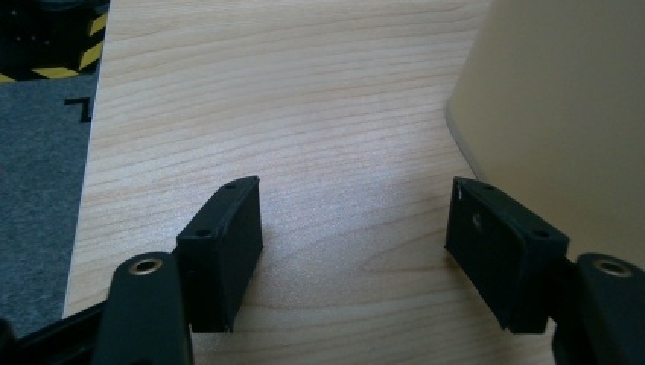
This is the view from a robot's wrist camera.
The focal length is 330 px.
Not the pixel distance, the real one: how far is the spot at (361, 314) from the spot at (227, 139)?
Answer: 8.0 cm.
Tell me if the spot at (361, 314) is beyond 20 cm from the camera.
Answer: No.
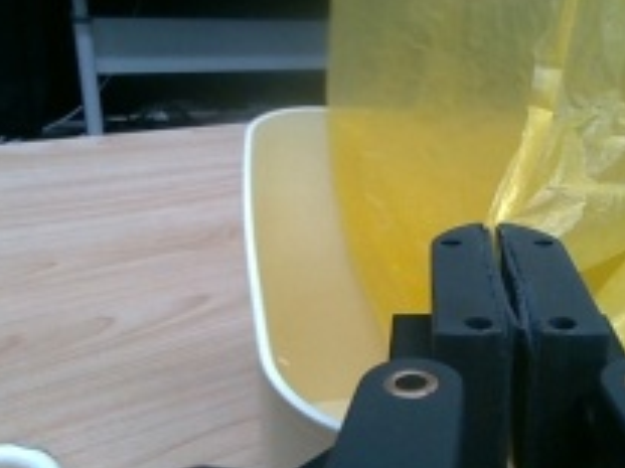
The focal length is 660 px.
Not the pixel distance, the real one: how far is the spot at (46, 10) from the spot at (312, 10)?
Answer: 73.1 cm.
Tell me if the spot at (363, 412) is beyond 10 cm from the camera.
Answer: No.
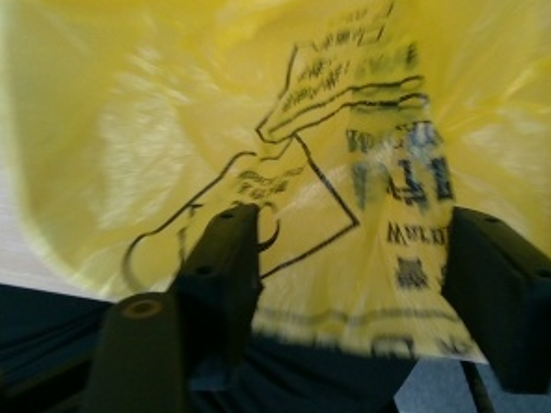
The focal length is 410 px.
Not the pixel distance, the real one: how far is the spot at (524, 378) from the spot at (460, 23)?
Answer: 19.7 cm.
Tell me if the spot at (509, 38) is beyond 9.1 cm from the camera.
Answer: Yes.
